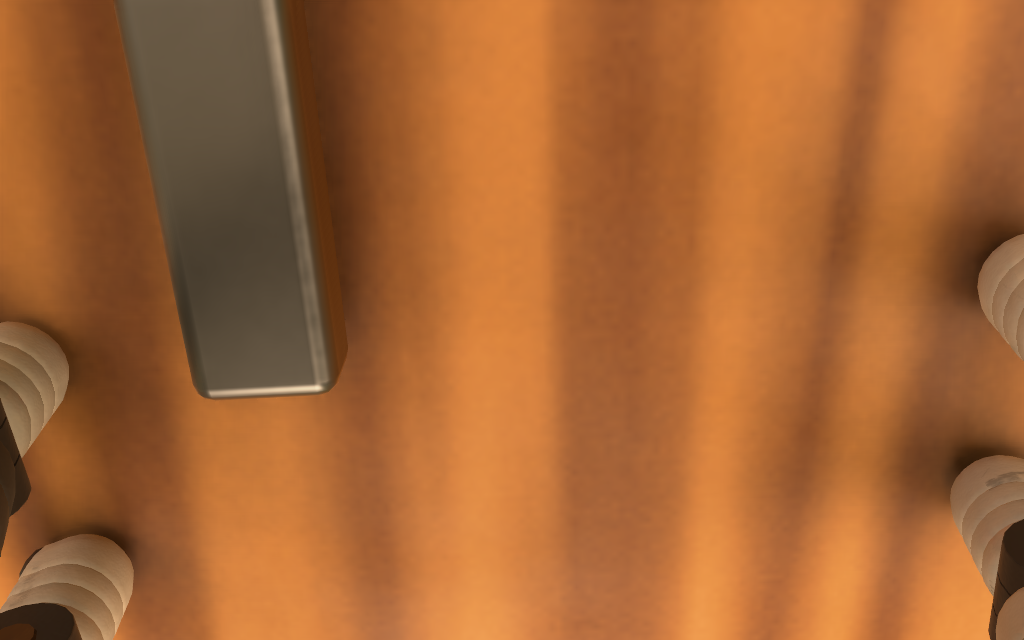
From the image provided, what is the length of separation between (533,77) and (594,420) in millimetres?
54

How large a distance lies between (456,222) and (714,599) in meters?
0.082

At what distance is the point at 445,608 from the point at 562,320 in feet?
0.189

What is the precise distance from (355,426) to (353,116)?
0.159 ft

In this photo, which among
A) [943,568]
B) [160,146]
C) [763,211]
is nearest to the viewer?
[160,146]

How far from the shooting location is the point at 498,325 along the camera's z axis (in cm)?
13.2

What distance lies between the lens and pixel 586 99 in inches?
4.70

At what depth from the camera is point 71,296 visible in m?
0.128

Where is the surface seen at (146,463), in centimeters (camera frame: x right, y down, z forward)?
(-5.8, 2.3, 14.0)

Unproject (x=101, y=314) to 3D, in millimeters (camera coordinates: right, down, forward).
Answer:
(-61, -1, 130)

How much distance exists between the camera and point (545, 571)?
0.492ft

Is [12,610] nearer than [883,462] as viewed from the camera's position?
Yes

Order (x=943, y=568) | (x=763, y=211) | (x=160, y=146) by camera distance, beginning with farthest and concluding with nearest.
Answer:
(x=943, y=568) → (x=763, y=211) → (x=160, y=146)

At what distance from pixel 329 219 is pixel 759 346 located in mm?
67

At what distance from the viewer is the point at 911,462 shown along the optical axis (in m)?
0.143

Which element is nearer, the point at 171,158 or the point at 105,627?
the point at 171,158

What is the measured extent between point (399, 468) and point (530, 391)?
0.082 feet

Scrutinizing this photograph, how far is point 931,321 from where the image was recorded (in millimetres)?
134

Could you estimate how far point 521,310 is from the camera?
131mm

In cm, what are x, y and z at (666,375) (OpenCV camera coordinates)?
(2.4, 0.9, 13.6)

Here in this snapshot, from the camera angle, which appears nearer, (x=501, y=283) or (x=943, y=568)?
(x=501, y=283)

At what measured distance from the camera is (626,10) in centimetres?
11.5

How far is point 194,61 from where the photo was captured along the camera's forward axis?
0.101 meters
